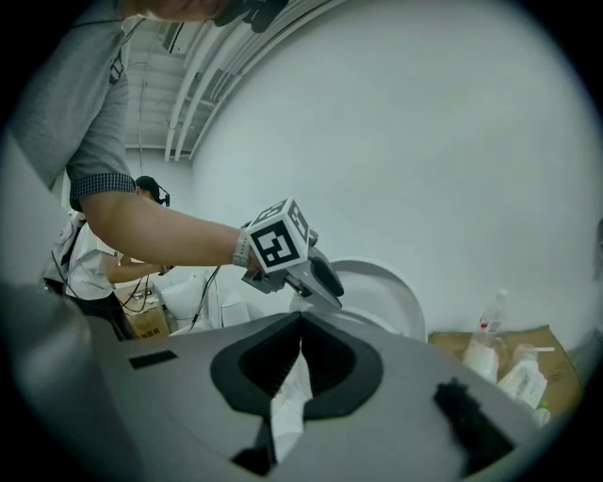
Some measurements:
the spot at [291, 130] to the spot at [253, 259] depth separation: 41.5 cm
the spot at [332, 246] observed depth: 60.6 cm
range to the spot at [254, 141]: 81.2 cm
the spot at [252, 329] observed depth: 7.7 cm
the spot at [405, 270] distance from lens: 43.6 cm
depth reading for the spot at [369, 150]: 44.3 cm
